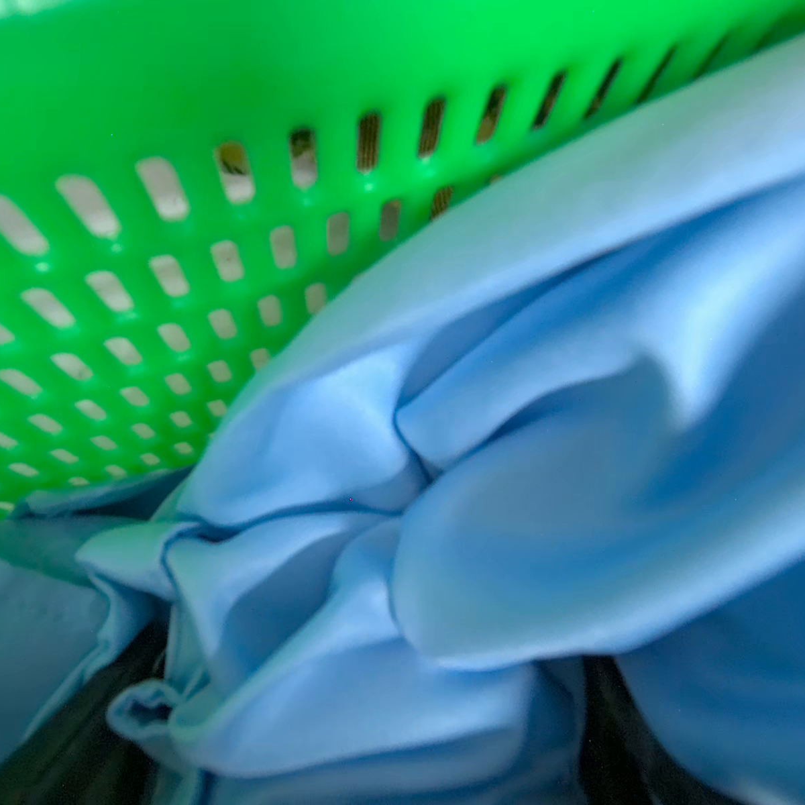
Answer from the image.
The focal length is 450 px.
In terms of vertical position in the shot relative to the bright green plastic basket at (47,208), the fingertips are further down.
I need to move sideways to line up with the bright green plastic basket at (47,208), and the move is 4 cm to the left.
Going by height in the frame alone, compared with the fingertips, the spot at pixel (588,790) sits lower.
